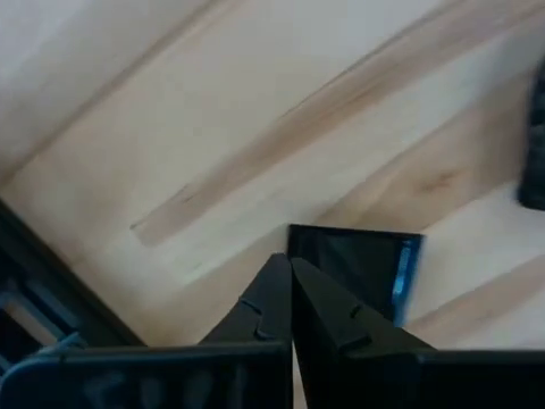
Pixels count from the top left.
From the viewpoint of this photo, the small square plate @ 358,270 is 18.1 cm away.
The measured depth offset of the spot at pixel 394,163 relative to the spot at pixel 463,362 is 13.6 cm.
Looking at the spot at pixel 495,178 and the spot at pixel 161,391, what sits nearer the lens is the spot at pixel 161,391.
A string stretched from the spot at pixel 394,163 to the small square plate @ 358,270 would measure 5.5 cm.
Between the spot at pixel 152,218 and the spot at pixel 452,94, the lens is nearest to the spot at pixel 452,94.
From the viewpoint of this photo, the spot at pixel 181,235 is 19.0 cm away.
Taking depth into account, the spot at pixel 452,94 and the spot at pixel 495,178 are 4.6 cm apart.
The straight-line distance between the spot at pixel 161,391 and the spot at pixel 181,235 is 15.8 cm.
